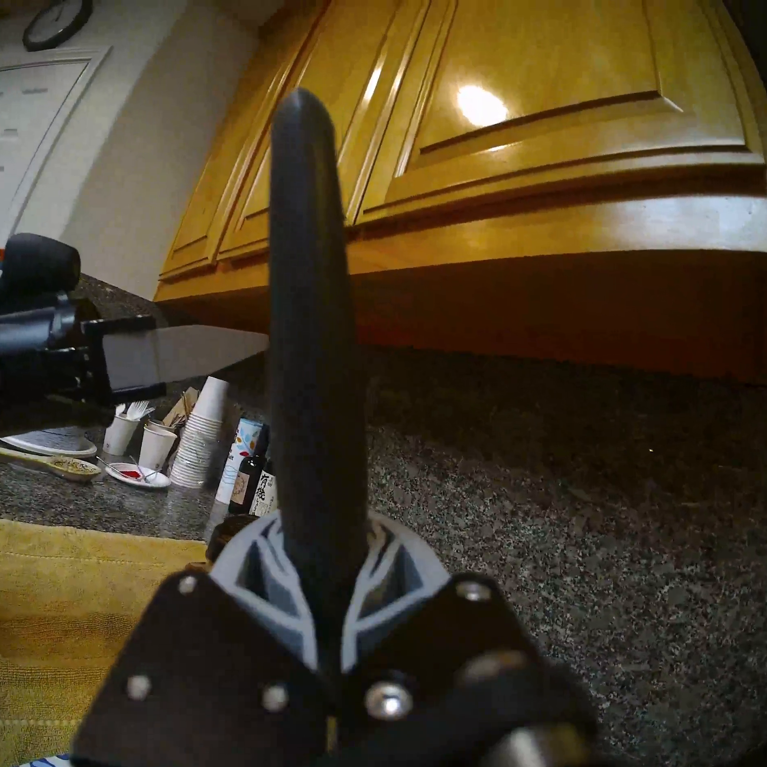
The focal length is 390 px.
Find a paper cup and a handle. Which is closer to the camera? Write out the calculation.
Paper cup: at (156, 446), depth ≈ 104.3 cm
Handle: at (315, 384), depth ≈ 8.0 cm
Comparison: 8.0 < 104.3
Answer: handle
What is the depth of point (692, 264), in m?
0.236
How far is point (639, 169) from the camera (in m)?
0.245
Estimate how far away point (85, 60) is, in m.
1.042
